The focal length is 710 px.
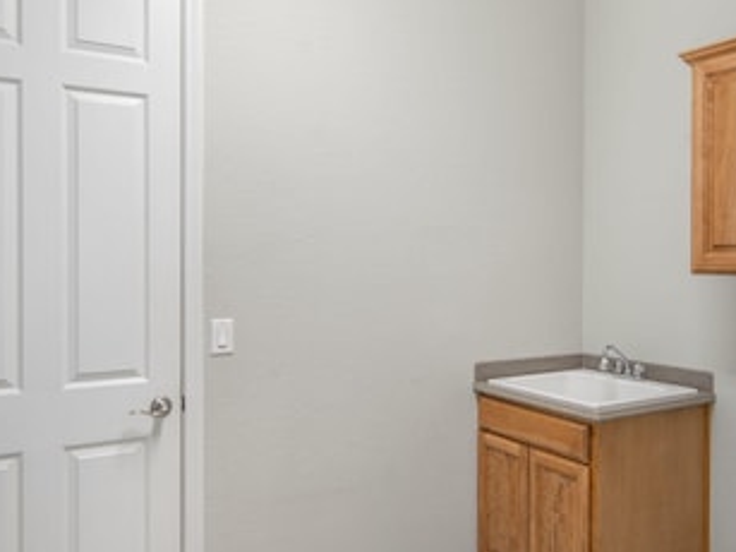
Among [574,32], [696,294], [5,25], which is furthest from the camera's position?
[574,32]

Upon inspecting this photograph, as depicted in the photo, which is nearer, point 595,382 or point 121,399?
point 121,399

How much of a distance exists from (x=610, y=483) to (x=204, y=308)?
1548 mm

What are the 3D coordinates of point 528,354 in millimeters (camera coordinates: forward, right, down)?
(3202, 742, 355)

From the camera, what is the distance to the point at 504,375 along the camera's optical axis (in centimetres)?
313

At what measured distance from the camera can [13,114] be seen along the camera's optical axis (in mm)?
2234

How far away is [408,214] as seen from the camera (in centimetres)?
289

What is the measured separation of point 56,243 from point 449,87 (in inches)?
64.0

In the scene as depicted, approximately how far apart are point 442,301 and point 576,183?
3.05 ft

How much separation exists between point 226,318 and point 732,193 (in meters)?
1.81

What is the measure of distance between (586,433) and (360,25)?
1751mm

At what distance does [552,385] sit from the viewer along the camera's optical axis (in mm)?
3119

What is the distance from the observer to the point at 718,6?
2.70 metres

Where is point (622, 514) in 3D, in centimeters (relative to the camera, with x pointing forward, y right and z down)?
(251, 93, 86)

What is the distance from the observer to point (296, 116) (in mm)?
2657

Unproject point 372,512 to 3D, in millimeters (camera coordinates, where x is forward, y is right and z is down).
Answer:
(2841, 30, 937)

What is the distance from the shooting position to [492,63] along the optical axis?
308 centimetres

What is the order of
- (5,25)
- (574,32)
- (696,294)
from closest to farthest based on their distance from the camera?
(5,25), (696,294), (574,32)

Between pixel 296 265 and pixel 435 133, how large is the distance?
2.70ft

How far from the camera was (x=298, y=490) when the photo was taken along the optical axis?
8.81ft

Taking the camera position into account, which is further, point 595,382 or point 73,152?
point 595,382

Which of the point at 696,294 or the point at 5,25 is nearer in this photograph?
the point at 5,25

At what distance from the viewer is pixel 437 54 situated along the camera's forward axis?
9.68 feet
